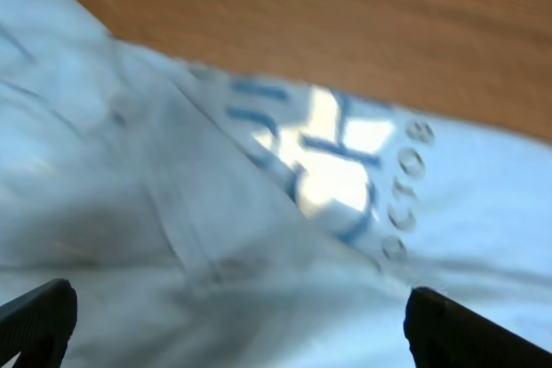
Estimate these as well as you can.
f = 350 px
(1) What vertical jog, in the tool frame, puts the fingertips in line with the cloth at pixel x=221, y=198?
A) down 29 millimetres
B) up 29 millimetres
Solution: A)
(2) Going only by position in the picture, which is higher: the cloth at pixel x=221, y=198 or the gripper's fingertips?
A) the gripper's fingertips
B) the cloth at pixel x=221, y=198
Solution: B)
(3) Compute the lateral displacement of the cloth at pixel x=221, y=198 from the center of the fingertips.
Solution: Left 12 millimetres.
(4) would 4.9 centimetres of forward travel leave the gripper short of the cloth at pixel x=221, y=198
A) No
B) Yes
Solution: B)
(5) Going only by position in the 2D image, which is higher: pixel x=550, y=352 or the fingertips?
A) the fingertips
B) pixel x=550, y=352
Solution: A)
